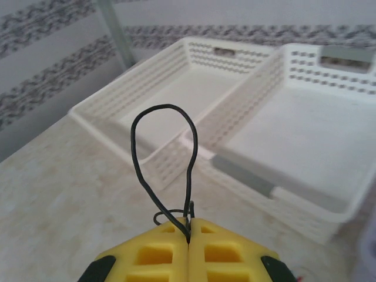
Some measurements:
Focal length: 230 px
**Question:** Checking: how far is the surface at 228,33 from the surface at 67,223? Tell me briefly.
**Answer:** About 0.492 m apart.

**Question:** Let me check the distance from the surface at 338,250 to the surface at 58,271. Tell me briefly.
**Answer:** Around 0.347 m.

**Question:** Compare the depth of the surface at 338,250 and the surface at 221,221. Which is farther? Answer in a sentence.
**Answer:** The surface at 221,221 is farther.

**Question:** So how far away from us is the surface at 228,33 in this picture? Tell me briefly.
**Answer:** 0.516 m from the camera.

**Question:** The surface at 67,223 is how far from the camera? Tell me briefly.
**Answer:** Roughly 0.359 m.

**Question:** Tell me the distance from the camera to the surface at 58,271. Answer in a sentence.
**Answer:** I'd say 0.307 m.

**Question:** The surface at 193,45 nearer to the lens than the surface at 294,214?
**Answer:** no

